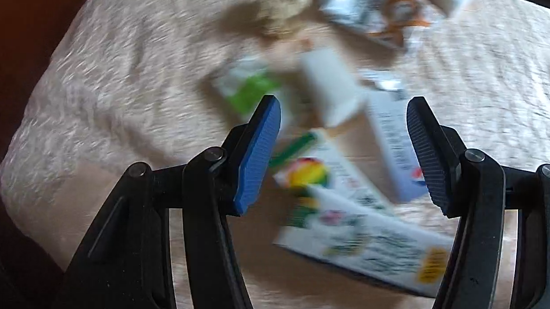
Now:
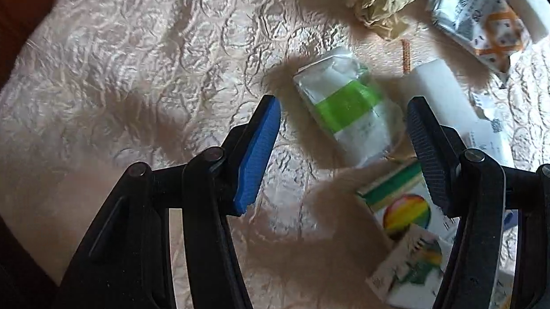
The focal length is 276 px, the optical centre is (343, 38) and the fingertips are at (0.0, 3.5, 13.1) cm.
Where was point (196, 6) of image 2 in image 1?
[146, 46]
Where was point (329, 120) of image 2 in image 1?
[238, 107]
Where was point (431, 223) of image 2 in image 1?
[331, 182]
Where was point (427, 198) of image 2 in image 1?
[323, 161]
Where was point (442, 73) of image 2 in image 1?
[324, 58]
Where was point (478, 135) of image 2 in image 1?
[375, 106]
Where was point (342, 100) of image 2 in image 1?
[249, 92]
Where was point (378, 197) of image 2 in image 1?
[279, 162]
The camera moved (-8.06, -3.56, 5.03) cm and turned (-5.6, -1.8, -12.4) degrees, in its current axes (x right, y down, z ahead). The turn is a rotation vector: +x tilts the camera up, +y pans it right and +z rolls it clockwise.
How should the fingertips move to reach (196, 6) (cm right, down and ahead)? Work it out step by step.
Same point in image 1: (146, 46)
Lens distortion: too large to triangulate
Estimated depth ≈ 19.7 cm
Right of the camera ≈ -11.7 cm
Down from the camera ≈ -2.5 cm
Offset = (right, down, depth) - fingertips = (-11.7, -2.5, 19.7) - (0.0, 3.5, 13.1) = (-11.7, -6.0, 6.6) cm
Would closing now pinch that exact spot? no
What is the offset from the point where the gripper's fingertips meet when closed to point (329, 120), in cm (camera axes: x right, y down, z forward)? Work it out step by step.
Same point in image 1: (238, 107)
Lens distortion: too large to triangulate
Estimated depth ≈ 17.2 cm
Right of the camera ≈ -0.9 cm
Down from the camera ≈ 5.3 cm
Offset = (right, down, depth) - fingertips = (-0.9, 5.3, 17.2) - (0.0, 3.5, 13.1) = (-0.9, 1.8, 4.1) cm
Would closing now pinch that exact spot? no
